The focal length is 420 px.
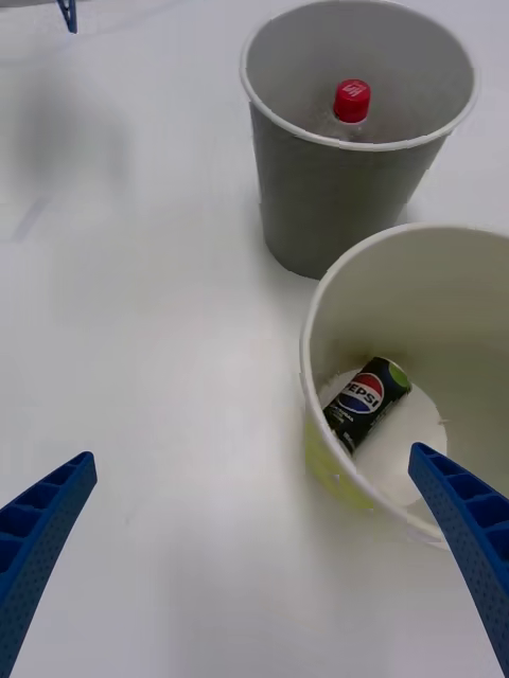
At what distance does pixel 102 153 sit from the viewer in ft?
1.99

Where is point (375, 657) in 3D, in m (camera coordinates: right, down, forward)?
(0.112, 0.282, 0.368)

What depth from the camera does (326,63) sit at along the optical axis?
421mm

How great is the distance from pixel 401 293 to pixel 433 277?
1.22 inches

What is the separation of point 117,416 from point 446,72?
0.46 metres

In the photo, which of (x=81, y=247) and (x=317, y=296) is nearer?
(x=317, y=296)

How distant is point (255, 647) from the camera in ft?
1.21

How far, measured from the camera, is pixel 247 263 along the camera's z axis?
1.762ft

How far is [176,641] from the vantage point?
0.37 meters

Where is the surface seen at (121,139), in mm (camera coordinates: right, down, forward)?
(-193, -305, 620)

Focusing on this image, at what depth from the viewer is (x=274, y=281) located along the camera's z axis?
20.73 inches

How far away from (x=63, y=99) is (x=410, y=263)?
2.048 ft

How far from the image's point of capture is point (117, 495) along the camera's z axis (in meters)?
0.42

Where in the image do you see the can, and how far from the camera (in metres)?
(364,399), 0.420 metres

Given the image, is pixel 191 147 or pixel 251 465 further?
pixel 191 147

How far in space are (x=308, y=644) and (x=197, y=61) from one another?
0.83 m

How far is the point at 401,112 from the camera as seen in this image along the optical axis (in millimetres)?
420

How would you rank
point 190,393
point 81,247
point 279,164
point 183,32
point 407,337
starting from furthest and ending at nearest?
point 183,32
point 81,247
point 190,393
point 407,337
point 279,164
